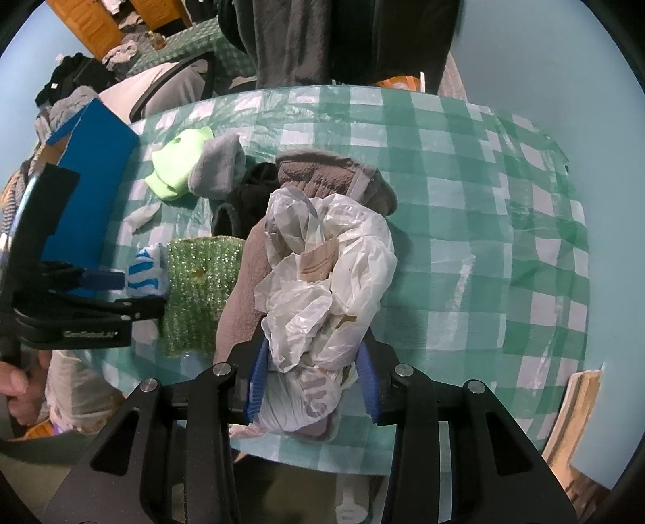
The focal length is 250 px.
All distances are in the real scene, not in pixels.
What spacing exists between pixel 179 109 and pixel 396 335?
0.387 m

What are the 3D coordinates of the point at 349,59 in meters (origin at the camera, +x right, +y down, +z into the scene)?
(0.072, -0.388, 0.359)

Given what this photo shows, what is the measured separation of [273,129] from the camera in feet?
0.757

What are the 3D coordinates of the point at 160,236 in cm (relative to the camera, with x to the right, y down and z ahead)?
(-16.0, -2.5, 22.6)

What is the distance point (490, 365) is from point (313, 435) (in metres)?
0.151

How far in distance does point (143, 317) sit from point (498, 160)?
0.351 m

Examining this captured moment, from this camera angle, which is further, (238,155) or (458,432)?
(238,155)

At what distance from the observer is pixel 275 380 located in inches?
3.83

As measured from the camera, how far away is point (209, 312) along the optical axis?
17.5cm

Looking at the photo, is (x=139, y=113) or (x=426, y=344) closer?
(x=426, y=344)

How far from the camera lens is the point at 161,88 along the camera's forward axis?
740 millimetres

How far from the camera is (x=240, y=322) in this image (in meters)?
0.148

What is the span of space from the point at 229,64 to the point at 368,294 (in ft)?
5.477

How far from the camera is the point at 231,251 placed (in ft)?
0.559

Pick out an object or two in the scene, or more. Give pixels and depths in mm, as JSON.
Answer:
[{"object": "brown fleece garment", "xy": [238, 298], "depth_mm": 152}, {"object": "crumpled white plastic bag", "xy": [326, 274], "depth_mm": 98}]

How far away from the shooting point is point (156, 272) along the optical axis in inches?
6.84

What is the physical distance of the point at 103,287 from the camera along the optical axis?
0.567 feet

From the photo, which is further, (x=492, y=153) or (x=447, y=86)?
(x=447, y=86)
